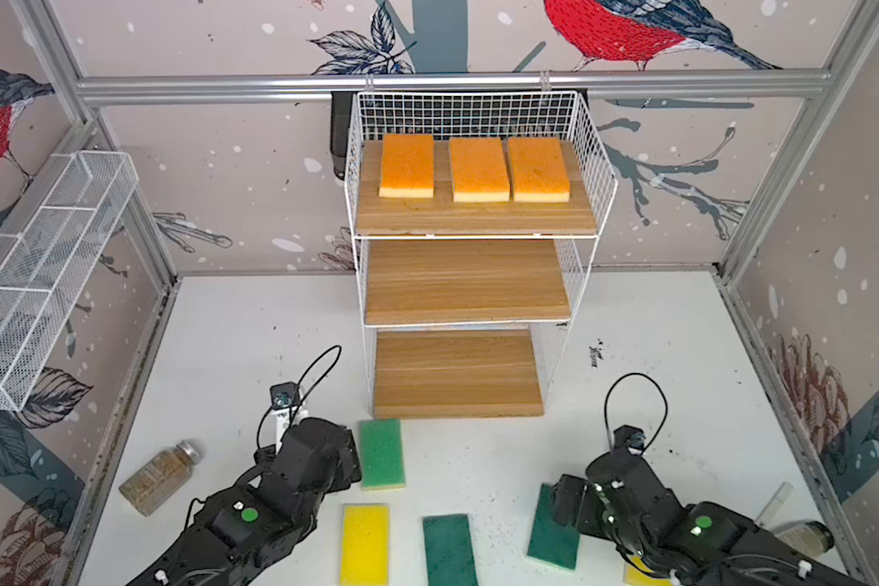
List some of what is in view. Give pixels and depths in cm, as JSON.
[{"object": "orange sponge", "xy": [539, 172], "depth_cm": 74.7}, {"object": "bottom wooden shelf board", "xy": [418, 375], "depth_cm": 106.0}]
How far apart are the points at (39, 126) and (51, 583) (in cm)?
68.8
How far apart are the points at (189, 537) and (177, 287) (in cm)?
81.1
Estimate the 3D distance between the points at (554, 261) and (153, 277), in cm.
83.5
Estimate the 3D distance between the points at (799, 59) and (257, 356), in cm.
103.5
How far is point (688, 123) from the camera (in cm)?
103.3
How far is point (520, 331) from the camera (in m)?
1.120
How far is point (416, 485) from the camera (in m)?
0.930
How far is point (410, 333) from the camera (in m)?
1.115
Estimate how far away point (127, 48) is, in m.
0.912
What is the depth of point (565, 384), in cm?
106.4
